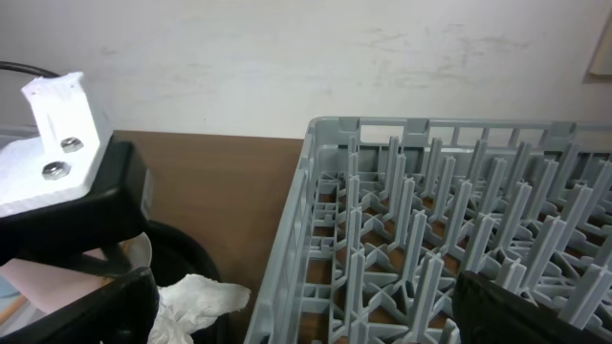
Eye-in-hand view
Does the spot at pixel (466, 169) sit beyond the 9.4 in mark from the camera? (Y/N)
Y.

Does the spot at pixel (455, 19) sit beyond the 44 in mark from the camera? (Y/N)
N.

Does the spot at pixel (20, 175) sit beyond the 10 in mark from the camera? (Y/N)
N.

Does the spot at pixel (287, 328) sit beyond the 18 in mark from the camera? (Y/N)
N.

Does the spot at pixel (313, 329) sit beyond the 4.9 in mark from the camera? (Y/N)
Y.

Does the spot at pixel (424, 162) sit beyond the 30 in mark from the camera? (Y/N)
N.

